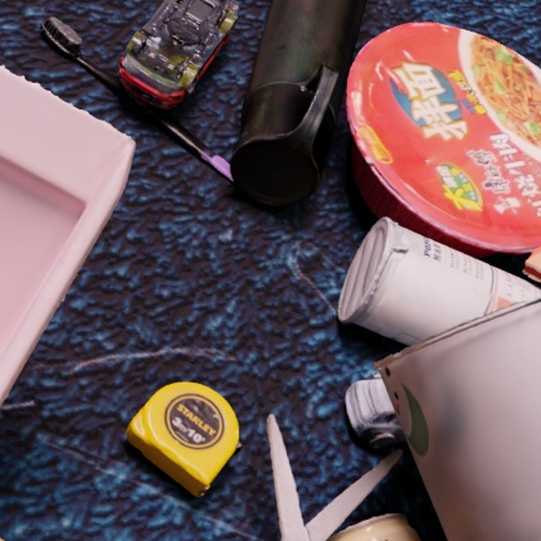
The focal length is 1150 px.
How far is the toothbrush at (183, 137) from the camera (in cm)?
77.4
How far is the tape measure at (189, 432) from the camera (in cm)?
65.9
